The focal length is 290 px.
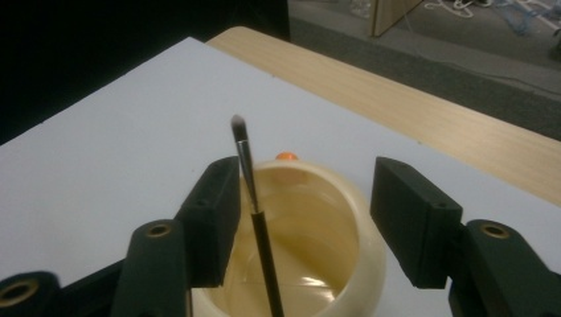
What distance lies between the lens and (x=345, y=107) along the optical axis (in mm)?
356

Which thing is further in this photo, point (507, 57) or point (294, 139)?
point (507, 57)

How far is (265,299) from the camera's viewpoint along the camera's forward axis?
0.209m

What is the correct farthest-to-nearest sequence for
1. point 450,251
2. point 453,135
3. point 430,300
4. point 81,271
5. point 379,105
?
point 379,105, point 453,135, point 81,271, point 430,300, point 450,251

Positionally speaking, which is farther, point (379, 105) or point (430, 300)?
point (379, 105)

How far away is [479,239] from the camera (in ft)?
0.205

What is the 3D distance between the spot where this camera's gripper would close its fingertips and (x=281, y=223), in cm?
9.8

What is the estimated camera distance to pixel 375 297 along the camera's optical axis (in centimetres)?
12.4

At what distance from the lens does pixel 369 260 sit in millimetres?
125

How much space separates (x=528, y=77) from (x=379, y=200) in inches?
65.80

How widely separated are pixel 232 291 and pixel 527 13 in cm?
218.5

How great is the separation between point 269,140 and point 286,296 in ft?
0.514

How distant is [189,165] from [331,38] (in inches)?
62.98

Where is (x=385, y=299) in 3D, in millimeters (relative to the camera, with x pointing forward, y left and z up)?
(201, -74, -99)

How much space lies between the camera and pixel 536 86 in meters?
1.258

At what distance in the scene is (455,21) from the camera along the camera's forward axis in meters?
1.629

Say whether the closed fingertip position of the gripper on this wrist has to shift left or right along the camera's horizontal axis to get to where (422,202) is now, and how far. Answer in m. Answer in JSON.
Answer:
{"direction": "right", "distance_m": 0.027}

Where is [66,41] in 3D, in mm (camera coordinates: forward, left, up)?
(689, 515, 282)

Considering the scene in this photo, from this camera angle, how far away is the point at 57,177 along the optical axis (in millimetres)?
312

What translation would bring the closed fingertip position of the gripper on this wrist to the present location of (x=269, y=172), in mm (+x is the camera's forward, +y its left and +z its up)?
(51, 15, -1)

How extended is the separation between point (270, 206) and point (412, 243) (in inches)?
4.59

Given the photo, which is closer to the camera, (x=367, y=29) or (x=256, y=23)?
(x=256, y=23)

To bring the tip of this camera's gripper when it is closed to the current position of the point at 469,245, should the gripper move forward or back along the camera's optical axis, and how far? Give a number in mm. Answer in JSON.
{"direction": "back", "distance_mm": 48}

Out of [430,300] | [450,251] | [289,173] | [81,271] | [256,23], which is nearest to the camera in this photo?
[450,251]

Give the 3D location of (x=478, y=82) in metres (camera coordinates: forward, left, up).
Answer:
(1.317, -0.915, 0.350)

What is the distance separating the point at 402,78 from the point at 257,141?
131.6 centimetres

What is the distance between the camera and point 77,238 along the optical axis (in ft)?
0.859
